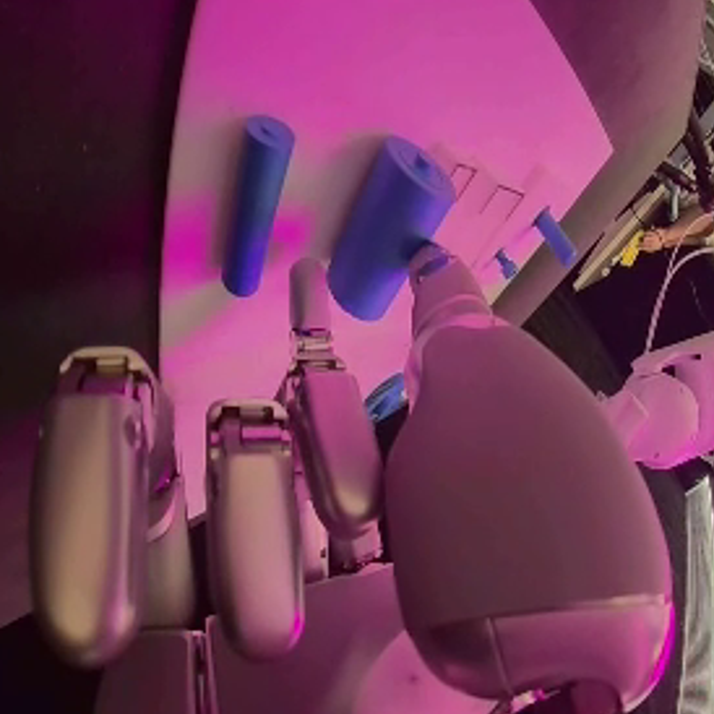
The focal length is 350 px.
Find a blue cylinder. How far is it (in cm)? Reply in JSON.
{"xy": [264, 144], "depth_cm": 8.0}
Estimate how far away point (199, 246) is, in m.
0.106
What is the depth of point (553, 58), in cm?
14.0
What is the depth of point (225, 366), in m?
0.163
